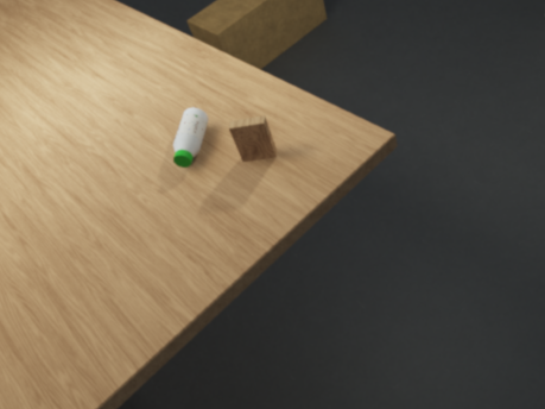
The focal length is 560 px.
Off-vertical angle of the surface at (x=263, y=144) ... 0°
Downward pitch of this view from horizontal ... 47°
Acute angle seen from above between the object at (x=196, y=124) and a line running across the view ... 83°
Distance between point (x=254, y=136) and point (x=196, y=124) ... 132 millimetres
